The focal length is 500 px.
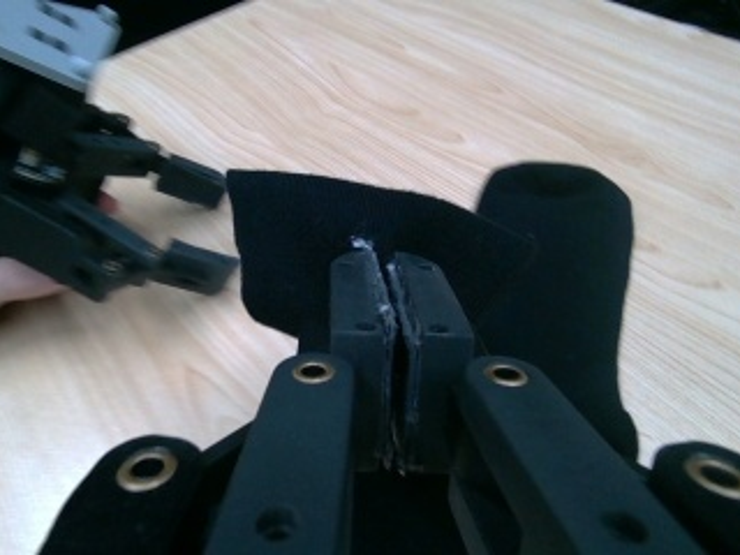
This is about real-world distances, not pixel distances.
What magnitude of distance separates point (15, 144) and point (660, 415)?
29.3 cm

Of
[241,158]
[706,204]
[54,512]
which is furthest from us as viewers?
[241,158]

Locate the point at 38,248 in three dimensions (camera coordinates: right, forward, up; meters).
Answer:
(-0.137, 0.199, 0.012)

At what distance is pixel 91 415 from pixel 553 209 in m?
0.256

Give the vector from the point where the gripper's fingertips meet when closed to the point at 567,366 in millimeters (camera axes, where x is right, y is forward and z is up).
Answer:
(85, 114, -33)

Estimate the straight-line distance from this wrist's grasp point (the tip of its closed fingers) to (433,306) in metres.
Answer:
0.028

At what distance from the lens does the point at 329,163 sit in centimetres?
32.6

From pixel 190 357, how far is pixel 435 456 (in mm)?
183

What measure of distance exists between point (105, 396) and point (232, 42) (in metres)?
0.335

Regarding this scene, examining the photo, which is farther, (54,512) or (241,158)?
(241,158)

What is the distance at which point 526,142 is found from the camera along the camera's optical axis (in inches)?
13.09

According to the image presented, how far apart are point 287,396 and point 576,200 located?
0.256m

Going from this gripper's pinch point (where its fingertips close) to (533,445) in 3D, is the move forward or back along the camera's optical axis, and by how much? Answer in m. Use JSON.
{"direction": "back", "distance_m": 0.052}

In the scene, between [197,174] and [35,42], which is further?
[197,174]

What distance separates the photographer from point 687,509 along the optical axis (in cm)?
5.5

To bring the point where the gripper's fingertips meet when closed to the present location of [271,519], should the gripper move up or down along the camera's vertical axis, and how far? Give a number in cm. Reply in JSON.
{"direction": "down", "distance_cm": 1.8}

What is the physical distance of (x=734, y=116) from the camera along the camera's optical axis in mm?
341

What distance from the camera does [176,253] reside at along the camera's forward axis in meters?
0.230

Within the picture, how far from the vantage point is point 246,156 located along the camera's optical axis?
33.4 cm

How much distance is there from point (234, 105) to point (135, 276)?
20.3 centimetres

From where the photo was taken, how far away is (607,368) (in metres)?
0.228

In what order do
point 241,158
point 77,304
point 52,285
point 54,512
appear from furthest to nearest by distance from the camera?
point 241,158
point 77,304
point 52,285
point 54,512

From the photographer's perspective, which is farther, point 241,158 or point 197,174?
point 241,158

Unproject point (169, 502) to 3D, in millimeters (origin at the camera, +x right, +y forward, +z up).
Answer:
(-21, 52, -24)

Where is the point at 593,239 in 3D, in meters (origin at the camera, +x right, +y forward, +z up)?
(0.116, 0.269, 0.020)

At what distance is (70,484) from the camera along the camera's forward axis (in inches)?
7.94

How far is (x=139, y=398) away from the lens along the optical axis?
0.740 ft
